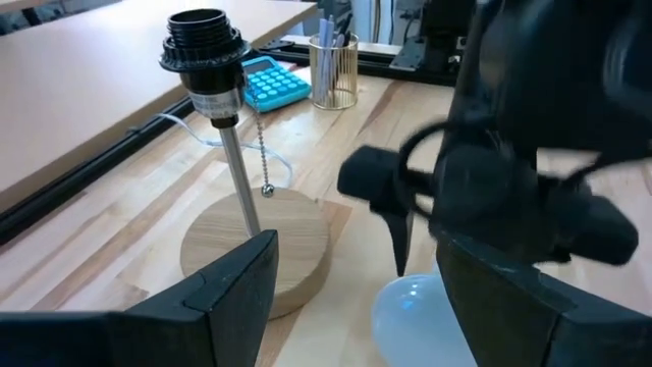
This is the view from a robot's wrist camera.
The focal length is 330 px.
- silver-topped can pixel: No silver-topped can in view.
- wooden disc in frame: True.
